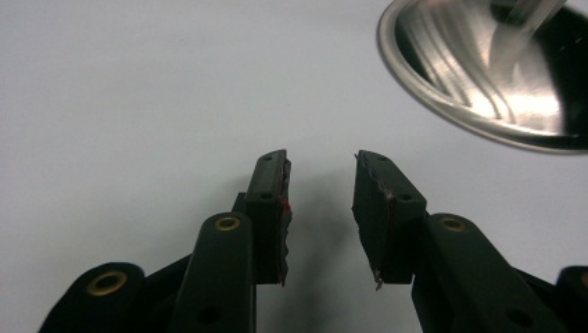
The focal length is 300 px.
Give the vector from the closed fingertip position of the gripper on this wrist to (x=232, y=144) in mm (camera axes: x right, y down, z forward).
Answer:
(-37, -12, 22)

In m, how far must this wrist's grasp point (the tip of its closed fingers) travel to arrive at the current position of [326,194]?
0.014

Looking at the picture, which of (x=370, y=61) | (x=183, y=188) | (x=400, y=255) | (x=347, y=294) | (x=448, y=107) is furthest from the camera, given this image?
(x=370, y=61)

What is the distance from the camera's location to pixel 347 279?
0.339 feet

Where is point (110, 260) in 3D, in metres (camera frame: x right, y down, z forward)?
(-0.065, 0.033, 0.105)

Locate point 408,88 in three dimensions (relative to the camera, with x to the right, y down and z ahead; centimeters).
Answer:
(5.8, -4.0, 15.3)

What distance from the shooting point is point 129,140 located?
13.3cm

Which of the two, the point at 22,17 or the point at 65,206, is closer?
the point at 65,206

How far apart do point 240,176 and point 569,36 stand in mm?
197

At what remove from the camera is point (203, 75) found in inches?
6.18

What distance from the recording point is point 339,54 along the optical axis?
169 mm

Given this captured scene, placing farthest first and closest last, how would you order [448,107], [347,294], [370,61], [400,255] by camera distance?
[370,61] → [448,107] → [347,294] → [400,255]

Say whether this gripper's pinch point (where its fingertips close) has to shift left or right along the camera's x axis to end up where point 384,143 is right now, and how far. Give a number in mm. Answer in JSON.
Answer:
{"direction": "right", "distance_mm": 31}

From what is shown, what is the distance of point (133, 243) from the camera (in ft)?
0.356

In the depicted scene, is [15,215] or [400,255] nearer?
[400,255]

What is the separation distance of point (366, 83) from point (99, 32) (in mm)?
157

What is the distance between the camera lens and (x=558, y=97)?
0.148 m

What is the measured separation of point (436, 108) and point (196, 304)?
0.139 metres

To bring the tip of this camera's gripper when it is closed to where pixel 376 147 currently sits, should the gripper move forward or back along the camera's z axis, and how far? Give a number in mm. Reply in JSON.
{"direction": "forward", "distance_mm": 23}

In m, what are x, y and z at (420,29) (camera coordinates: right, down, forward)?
(0.075, -0.080, 0.176)

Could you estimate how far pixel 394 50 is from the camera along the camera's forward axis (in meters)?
0.165

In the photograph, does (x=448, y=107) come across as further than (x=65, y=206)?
Yes

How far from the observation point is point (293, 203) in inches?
4.67

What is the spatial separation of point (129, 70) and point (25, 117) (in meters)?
0.051

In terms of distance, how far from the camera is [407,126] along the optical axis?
0.141 meters

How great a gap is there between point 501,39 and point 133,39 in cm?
20.7

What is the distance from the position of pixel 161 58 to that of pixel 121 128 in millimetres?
49
